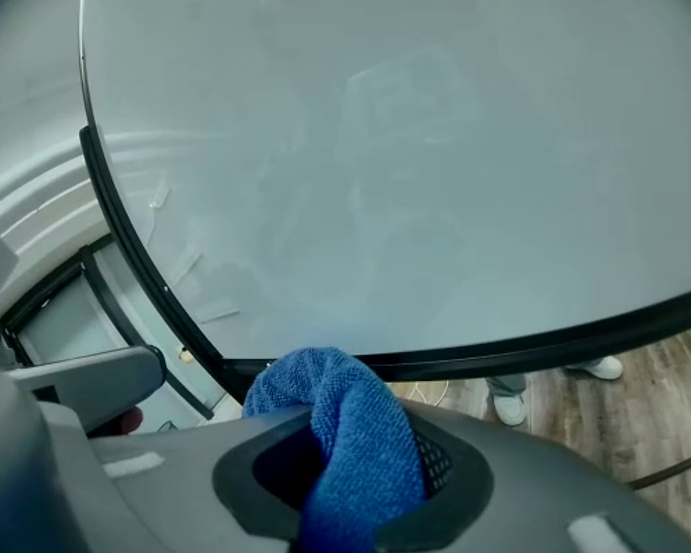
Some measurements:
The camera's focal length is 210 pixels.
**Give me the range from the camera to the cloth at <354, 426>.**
About 66 millimetres.

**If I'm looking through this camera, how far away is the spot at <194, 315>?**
About 178 millimetres.

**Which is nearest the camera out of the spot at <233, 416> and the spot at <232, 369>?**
The spot at <232, 369>.

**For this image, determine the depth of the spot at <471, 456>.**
About 45 millimetres.

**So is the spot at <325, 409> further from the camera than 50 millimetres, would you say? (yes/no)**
Yes.

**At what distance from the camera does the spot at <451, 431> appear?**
About 59 millimetres.

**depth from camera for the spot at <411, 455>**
About 58 millimetres.

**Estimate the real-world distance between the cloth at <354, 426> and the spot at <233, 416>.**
About 1817 millimetres.

